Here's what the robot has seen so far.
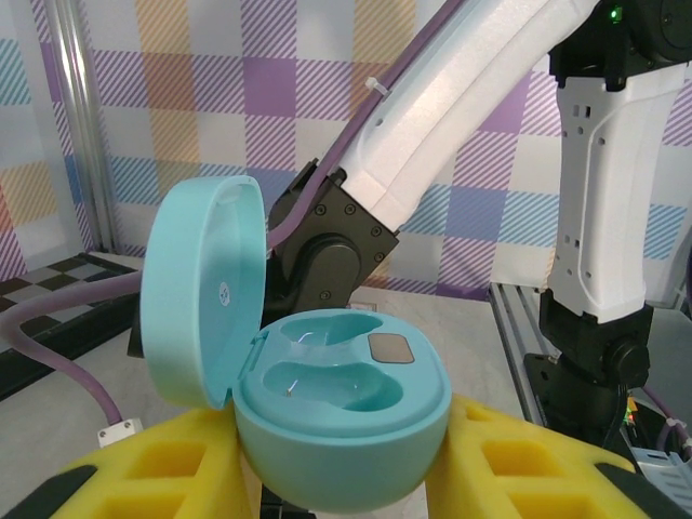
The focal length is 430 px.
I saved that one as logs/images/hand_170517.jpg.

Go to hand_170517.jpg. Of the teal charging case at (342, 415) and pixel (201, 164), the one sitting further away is pixel (201, 164).
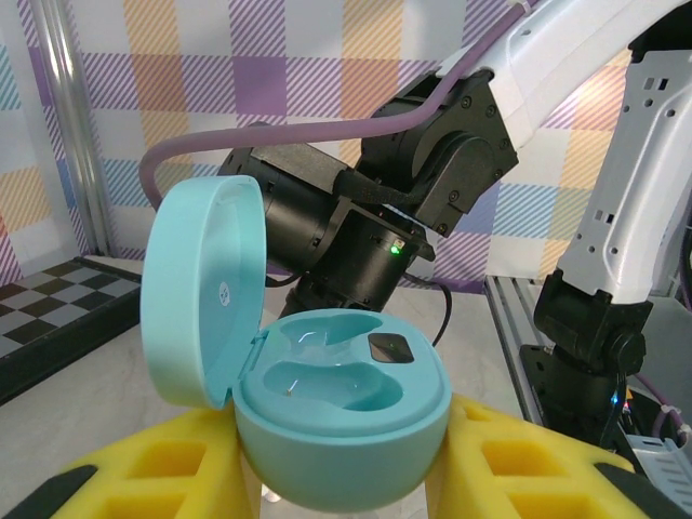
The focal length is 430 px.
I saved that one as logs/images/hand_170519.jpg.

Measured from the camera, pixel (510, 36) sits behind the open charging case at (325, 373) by 15.9 centimetres.
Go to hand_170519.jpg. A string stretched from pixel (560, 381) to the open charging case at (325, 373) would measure 42.8 centimetres.
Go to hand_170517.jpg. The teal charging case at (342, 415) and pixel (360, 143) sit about 19.9 centimetres from each other.
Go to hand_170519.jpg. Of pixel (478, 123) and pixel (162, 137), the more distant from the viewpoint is pixel (162, 137).
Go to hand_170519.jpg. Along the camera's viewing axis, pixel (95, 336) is 51.9 centimetres out.
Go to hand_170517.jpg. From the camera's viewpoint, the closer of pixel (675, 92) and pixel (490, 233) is pixel (675, 92).
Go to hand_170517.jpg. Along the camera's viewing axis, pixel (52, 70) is 68.9 centimetres out.
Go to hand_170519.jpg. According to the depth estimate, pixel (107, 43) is 69.2 centimetres from the camera.
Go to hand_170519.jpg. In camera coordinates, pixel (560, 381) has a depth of 42.7 centimetres.
